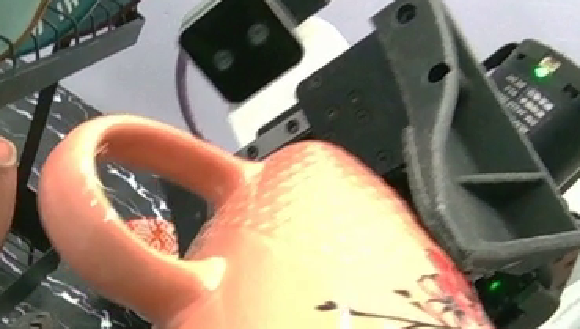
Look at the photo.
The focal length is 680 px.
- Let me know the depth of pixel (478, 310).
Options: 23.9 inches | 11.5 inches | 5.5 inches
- 5.5 inches
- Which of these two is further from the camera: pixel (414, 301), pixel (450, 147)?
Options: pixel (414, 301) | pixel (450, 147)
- pixel (450, 147)
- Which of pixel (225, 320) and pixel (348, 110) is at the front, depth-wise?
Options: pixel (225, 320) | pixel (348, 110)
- pixel (225, 320)
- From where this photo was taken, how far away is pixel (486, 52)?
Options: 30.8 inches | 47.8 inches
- 30.8 inches
